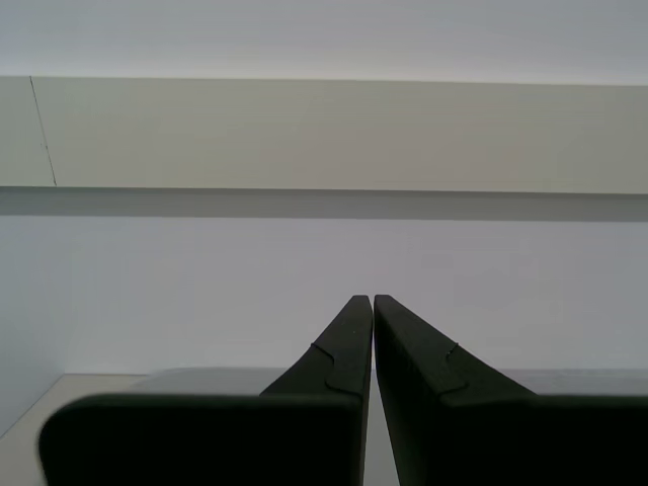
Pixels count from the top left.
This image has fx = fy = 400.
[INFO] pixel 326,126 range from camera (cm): 44.3
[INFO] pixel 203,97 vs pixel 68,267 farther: pixel 68,267
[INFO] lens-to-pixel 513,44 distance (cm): 43.5
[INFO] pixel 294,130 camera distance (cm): 44.4
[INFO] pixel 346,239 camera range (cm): 53.7
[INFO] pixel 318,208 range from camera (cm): 52.1
